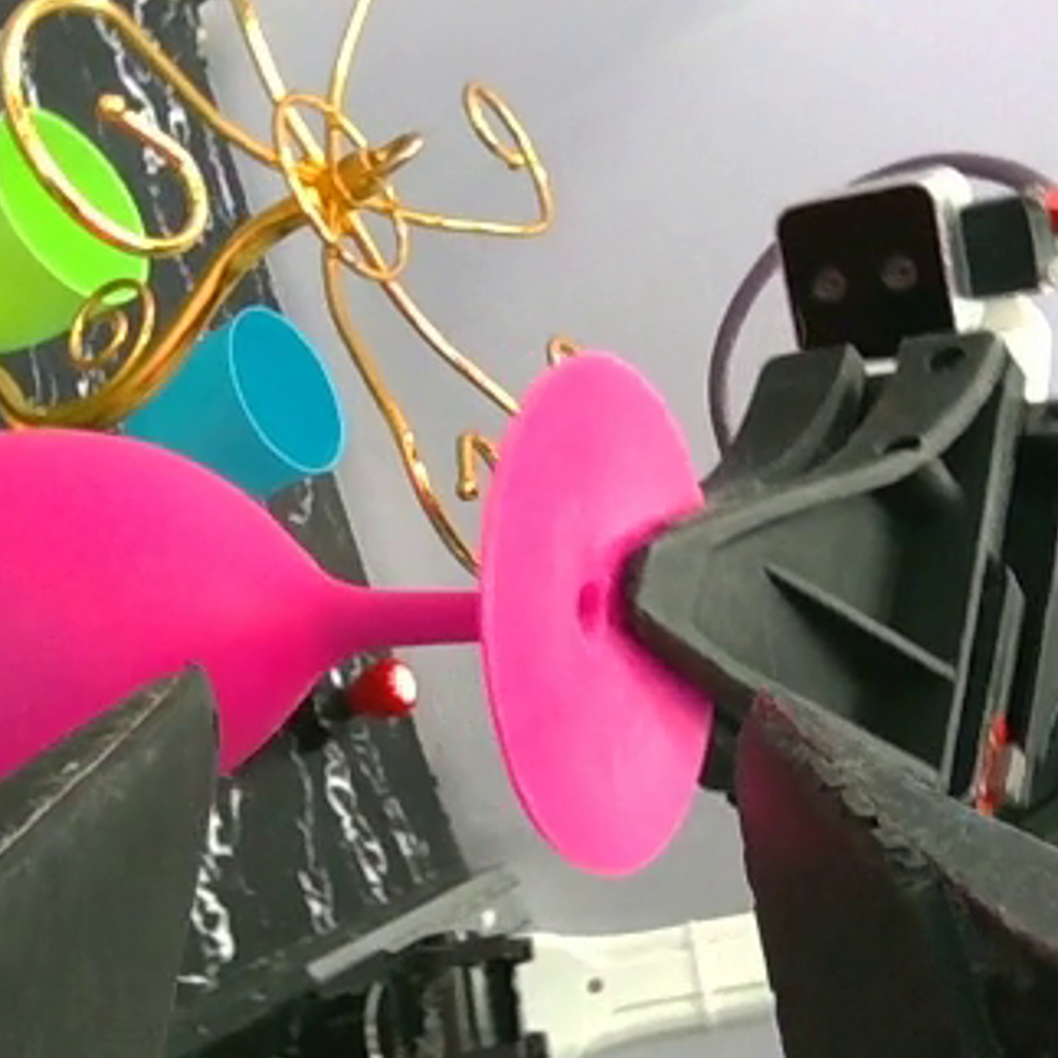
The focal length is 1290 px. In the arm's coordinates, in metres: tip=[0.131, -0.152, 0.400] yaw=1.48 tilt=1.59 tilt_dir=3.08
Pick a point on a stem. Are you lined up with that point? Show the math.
Stem: at (391, 617)
Spot straight below the gripper: left of the picture
Error right in the picture ≈ 0.022 m
Error up in the picture ≈ 0.039 m
Picture right, in the arm's axes = (cos(yaw), sin(yaw)) = (cos(1.48), sin(1.48)) = (0.091, 0.996)
Picture up, in the arm's axes = (-sin(yaw), cos(yaw)) = (-0.996, 0.091)
Move = error right · picture right + error up · picture up = 0.022 · (0.091, 0.996) + 0.039 · (-0.996, 0.091) = (-0.037, 0.025) m
Goal = tip + move = (0.131, -0.152) + (-0.037, 0.025) = (0.094, -0.127) m
Distance to move = √((-0.037)² + 0.025²) = 0.045 m
Lined up (within 0.02 m)? 0.045 ≥ 0.02, so no
